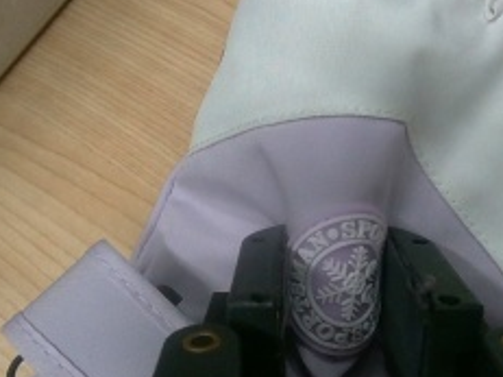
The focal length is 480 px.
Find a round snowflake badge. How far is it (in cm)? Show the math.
Location: (338, 286)
Endpoints: (328, 356), (339, 217)
Apparent size = √((339 − 328)² + (356 − 217)²) = 139 px
Physical size ≈ 2.8 cm
Depth = focal length × physical size / apparent size = 480 × 2.8 / 139 = 9.7 cm
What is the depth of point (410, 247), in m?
0.094
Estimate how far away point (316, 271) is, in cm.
9.4
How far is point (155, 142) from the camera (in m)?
0.186
